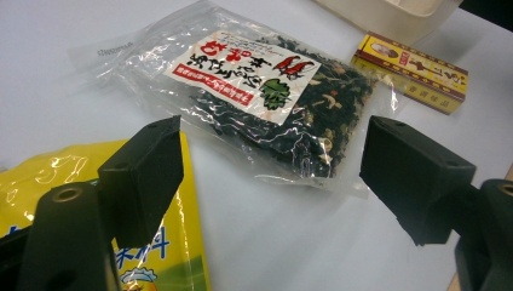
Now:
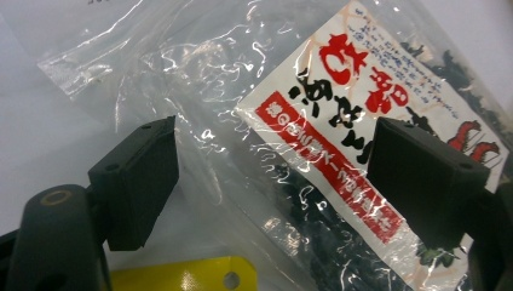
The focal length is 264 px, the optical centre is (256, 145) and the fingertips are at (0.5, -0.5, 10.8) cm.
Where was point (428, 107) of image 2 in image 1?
[264, 55]
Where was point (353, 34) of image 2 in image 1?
[220, 40]
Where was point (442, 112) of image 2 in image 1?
[272, 55]
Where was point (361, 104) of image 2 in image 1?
[223, 60]
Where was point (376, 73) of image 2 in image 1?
[232, 49]
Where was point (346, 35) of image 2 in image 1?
[215, 41]
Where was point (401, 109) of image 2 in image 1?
[246, 58]
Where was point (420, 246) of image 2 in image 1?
[267, 103]
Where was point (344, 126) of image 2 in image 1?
[216, 68]
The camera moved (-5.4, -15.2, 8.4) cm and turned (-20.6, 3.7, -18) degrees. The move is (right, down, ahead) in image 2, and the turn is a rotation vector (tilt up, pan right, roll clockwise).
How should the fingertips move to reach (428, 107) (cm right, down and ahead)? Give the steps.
Match in image 1: (264, 55)
Lens distortion: small
Without the rotation = (264, 55) rotated by (20.6, -3.7, 18) degrees = (297, -63)
Parallax in y = -63 − 107 = -170 px
Pixels from centre = -63 − 145 = -208 px
Depth = (focal length × move down − pixels from centre × move ahead) ÷ parallax = (264 × (-15.2) − (-208) × 8.4) ÷ (-170) = (-4012.8 − (-1747.2)) ÷ (-170) = -2265.6 ÷ (-170) = 13.3 cm
Right of the camera ≈ 8.8 cm
Down from the camera ≈ -2.0 cm
Offset = (right, down, depth) − fingertips = (8.8, -2.0, 13.3) − (0.5, -0.5, 10.8) = (8.3, -1.5, 2.5) cm
Between the fingers? no
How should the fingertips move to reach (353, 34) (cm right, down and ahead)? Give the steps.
Match in image 1: (220, 40)
Lens distortion: small
Without the rotation = (220, 40) rotated by (20.6, -3.7, 18) degrees = (252, -107)
Parallax in y = -107 − 34 = -141 px
Pixels from centre = -107 − 145 = -252 px
Depth = (focal length × move down − pixels from centre × move ahead) ÷ parallax = (264 × (-15.2) − (-252) × 8.4) ÷ (-141) = (-4012.8 − (-2116.8)) ÷ (-141) = -1896 ÷ (-141) = 13.4 cm
Right of the camera = (x − centre x) × depth ÷ focal length = (353 − 256) × 13.4 ÷ 264 = 4.9 cm
Down from the camera = (y − centre y) × depth ÷ focal length = (34 − 145) × 13.4 ÷ 264 = -5.6 cm
Offset = (right, down, depth) − fingertips = (4.9, -5.6, 13.4) − (0.5, -0.5, 10.8) = (4.4, -5.1, 2.6) cm
Between the fingers? no
